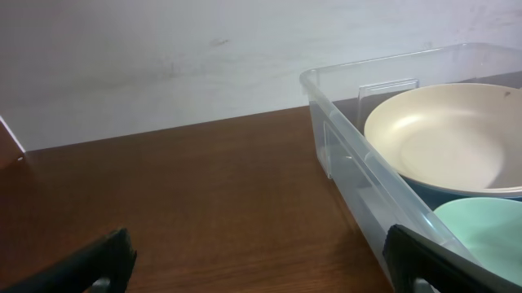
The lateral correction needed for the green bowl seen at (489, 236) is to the right.
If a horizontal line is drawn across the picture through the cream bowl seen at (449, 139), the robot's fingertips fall below it.
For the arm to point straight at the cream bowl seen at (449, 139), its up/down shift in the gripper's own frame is 8.3 centimeters down.
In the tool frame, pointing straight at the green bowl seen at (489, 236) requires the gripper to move down.
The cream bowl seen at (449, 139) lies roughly 39.0 centimeters from the fingertips.
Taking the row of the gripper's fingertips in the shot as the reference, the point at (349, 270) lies below it.
